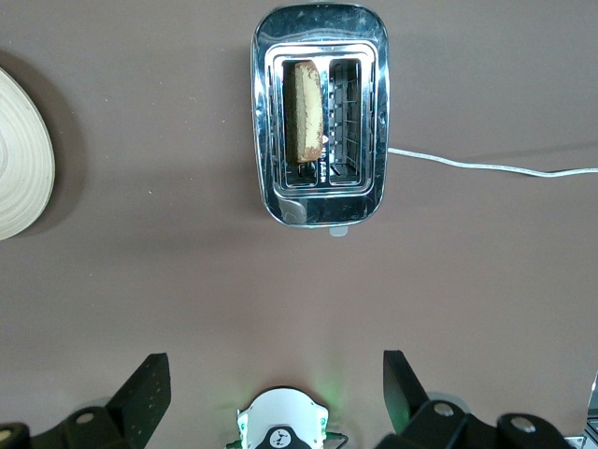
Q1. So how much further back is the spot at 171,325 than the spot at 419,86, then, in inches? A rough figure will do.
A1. 4 in

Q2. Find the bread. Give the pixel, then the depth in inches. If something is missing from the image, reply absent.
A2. 306,108, 15 in

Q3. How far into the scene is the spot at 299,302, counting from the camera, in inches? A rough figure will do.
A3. 27 in

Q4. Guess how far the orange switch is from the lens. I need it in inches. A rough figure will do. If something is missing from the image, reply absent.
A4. absent

